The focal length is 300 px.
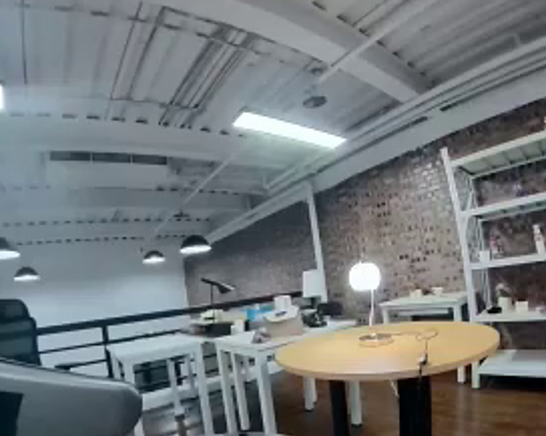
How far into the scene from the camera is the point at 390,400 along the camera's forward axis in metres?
2.144

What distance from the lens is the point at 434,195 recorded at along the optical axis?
3.159 meters

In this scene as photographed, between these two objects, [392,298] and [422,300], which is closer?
[422,300]

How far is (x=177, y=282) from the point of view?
604.3 cm

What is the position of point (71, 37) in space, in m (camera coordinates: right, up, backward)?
(-1.397, 1.390, -1.845)

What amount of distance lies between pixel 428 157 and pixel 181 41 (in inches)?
105.49

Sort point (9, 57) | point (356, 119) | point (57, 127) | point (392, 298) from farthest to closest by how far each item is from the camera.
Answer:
point (356, 119), point (392, 298), point (57, 127), point (9, 57)

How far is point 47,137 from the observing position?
2.498 meters

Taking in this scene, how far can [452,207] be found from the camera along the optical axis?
9.797 ft

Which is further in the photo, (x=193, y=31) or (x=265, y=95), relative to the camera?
(x=265, y=95)

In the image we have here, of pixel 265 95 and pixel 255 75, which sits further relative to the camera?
pixel 265 95

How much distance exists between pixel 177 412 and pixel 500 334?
3148mm

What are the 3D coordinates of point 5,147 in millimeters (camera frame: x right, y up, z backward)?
(-2454, 791, -2255)

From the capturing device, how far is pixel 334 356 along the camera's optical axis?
1.109 m

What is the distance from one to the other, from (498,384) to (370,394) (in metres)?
1.127

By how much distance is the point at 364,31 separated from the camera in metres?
2.446

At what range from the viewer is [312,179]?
4.686 metres

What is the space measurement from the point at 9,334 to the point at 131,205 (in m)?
3.319

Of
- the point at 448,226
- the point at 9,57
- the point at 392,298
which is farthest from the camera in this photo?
the point at 392,298

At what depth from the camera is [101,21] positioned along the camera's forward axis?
182.3cm

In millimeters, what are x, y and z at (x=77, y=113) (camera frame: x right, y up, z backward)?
(-1896, 1121, -2674)

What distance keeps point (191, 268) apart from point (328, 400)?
15.239 feet

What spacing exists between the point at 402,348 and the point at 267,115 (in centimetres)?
198.0
